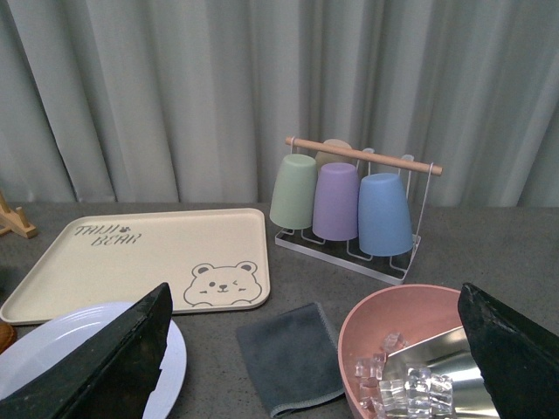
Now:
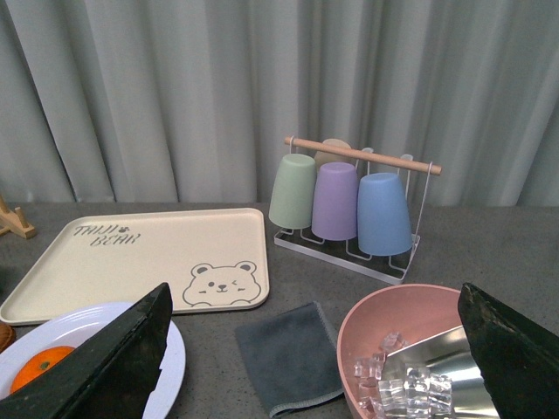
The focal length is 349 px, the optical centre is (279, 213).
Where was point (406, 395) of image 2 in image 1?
[407, 396]
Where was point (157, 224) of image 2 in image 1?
[158, 224]
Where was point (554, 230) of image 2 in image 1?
[554, 231]
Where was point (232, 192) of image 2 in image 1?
[233, 192]
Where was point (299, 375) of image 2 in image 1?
[299, 375]
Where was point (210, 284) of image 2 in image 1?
[211, 284]
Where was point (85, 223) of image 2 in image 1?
[86, 222]
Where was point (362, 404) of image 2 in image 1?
[363, 404]
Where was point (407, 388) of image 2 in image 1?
[408, 388]
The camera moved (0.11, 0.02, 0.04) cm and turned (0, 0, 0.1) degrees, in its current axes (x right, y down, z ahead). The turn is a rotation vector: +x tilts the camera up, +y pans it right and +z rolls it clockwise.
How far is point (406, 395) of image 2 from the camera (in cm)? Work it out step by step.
In image 1: (407, 396)
Lens distortion: small
With the camera's turn undone = (407, 396) rotated by (0, 0, -0.1) degrees = (407, 396)
Parallax in x = 407 - 406 = 1 px, too small to triangulate
Estimated depth ~ 32.8 cm
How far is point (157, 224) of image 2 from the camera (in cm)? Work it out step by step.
In image 1: (158, 224)
Lens distortion: small
With the camera's turn undone = (158, 224) rotated by (0, 0, -0.1) degrees = (158, 224)
Parallax in x = 158 - 157 = 1 px, too small to triangulate
Estimated depth ~ 69.7 cm
